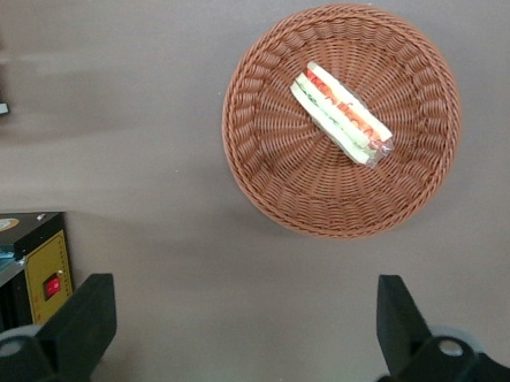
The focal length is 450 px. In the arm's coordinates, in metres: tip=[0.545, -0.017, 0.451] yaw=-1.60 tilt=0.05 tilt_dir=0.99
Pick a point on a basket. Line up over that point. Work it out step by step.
Basket: at (291, 169)
Spot straight below the gripper: (285, 131)
Error right in the image ~ 0.009 m
Error up in the image ~ -0.053 m
Image right, in the arm's axes = (cos(yaw), sin(yaw)) = (cos(-1.60), sin(-1.60)) = (-0.029, -1.000)
Image up, in the arm's axes = (-sin(yaw), cos(yaw)) = (1.000, -0.029)
Move = error right * image right + error up * image up = 0.009 * (-0.029, -1.000) + (-0.053) * (1.000, -0.029) = (-0.053, -0.007) m
New position = tip + move = (0.545, -0.017) + (-0.053, -0.007) = (0.492, -0.024) m
Length of the move = sqrt((-0.053)**2 + (-0.007)**2) = 0.053 m
Lined up to begin with (within 0.02 m)? 0.053 >= 0.02, so no
